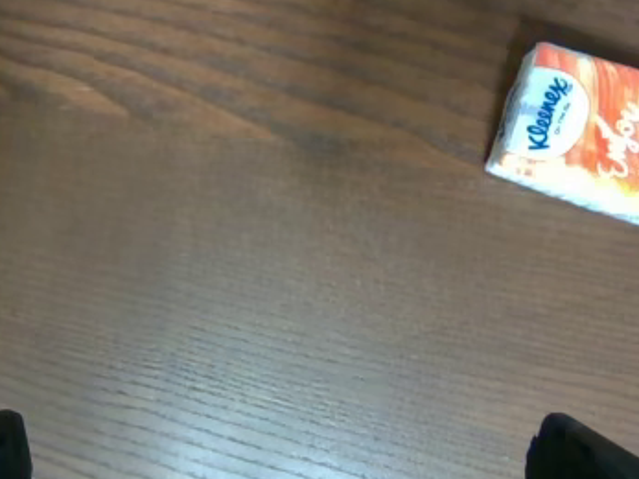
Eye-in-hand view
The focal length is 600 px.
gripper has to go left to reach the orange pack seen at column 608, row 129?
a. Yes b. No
b.
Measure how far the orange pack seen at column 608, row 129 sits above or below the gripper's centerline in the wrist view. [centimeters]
0.8 cm up
